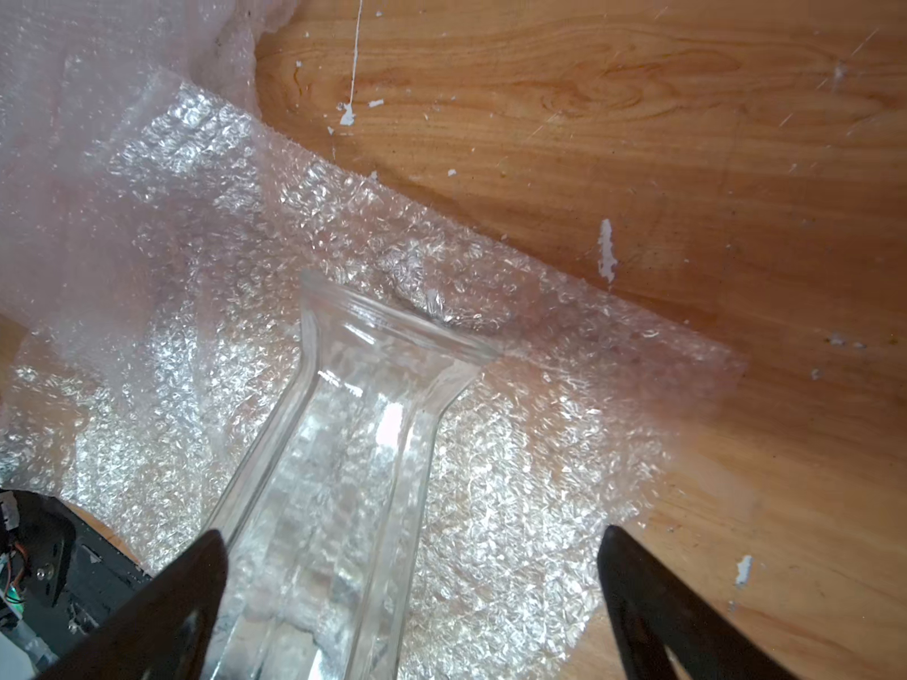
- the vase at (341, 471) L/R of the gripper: Left
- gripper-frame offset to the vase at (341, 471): Left: 4.7 cm, then down: 9.0 cm, then forward: 11.3 cm
